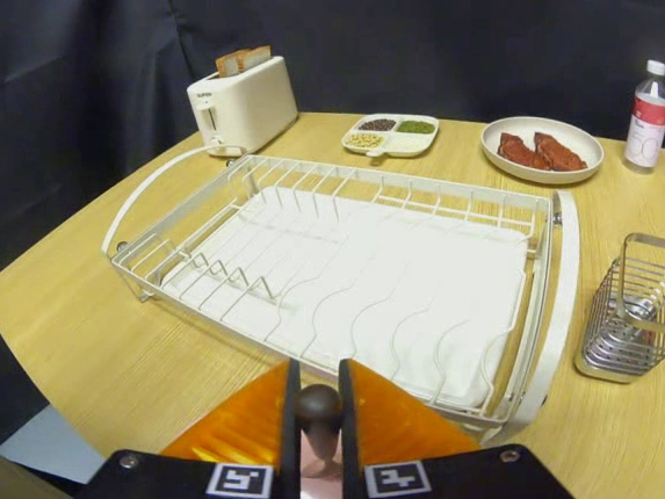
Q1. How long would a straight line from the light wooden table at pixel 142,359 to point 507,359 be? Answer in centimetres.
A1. 31

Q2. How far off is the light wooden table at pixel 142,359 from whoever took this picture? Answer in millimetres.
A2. 310

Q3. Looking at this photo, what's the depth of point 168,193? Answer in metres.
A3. 0.56

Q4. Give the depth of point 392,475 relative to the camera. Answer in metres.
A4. 0.07

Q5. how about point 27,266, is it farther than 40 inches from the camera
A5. no

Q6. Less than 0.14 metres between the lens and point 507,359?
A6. no

